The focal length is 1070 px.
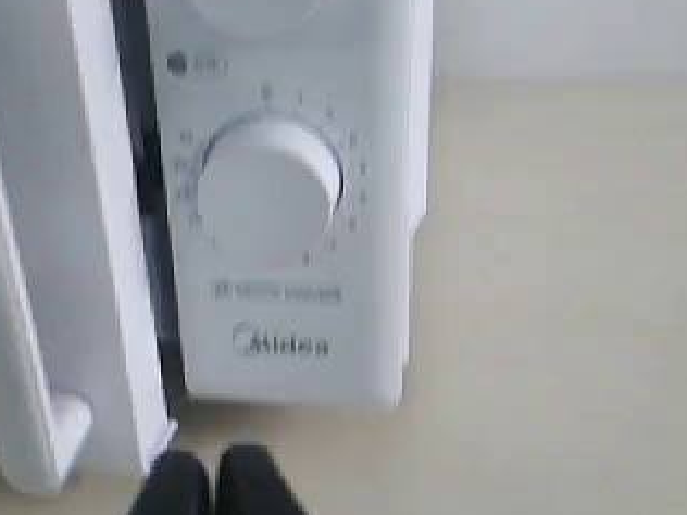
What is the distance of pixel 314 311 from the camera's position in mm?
364

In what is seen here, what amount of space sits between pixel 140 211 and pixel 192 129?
3.5 centimetres

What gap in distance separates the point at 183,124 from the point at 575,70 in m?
0.359

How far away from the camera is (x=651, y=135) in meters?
0.595

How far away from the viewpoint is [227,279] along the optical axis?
362mm

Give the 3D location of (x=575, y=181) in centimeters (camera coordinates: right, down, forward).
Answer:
(11.4, -3.8, 55.4)

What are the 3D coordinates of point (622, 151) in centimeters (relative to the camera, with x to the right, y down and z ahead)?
(14.4, -5.6, 58.2)

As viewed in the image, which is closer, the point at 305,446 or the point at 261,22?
the point at 261,22

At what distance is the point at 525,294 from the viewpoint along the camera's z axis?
473 millimetres

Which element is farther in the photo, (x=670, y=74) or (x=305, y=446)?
(x=670, y=74)

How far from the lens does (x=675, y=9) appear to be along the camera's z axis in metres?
0.612

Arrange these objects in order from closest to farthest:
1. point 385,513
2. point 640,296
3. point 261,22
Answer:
1. point 261,22
2. point 385,513
3. point 640,296

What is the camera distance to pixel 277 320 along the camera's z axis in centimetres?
36.8

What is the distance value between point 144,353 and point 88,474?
0.189 feet

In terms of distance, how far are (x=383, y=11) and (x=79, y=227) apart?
0.110 metres

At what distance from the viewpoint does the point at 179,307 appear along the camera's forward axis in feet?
1.231

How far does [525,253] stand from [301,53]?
0.214 metres

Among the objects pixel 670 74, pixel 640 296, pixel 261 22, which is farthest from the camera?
pixel 670 74

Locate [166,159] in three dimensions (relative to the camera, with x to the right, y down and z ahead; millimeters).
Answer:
(-57, -32, 342)

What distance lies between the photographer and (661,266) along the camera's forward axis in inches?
19.21

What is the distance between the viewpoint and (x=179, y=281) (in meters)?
0.366

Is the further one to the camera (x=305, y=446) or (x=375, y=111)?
(x=305, y=446)

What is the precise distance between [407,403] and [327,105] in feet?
0.450
